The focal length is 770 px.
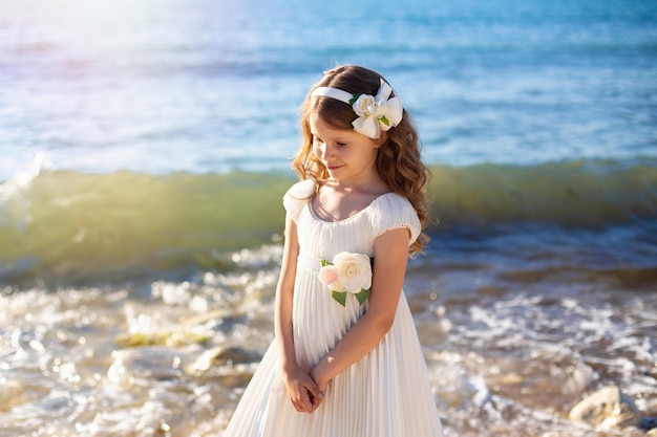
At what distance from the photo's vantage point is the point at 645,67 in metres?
18.4

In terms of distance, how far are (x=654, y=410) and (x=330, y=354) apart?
2441mm

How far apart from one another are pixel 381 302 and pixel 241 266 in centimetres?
467

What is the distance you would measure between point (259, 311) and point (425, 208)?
3238mm

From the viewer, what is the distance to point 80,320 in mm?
5555

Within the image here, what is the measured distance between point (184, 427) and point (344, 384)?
5.89 feet

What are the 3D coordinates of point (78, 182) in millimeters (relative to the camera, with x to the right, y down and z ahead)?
(-3011, -429, 9203)

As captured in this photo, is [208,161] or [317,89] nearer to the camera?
[317,89]

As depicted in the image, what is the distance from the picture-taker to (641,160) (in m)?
10.4

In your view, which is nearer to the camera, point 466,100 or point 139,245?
point 139,245

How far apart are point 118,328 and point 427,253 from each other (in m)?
2.92

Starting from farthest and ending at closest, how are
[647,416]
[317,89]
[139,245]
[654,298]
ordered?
[139,245] > [654,298] > [647,416] > [317,89]

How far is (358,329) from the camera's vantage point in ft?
7.79

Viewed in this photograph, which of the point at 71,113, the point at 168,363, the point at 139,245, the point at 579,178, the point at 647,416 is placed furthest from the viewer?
the point at 71,113

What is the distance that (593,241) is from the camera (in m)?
7.48

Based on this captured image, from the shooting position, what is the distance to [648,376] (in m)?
4.47

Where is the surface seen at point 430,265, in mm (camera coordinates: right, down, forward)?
(898, 415, 6715)

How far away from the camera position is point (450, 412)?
4105 millimetres

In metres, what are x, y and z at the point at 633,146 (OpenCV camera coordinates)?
(4.47, -1.06, 11.23)

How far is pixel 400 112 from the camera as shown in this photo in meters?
2.45

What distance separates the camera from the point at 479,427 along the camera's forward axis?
394 cm

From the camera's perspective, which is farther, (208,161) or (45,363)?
(208,161)

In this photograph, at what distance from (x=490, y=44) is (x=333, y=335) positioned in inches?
839
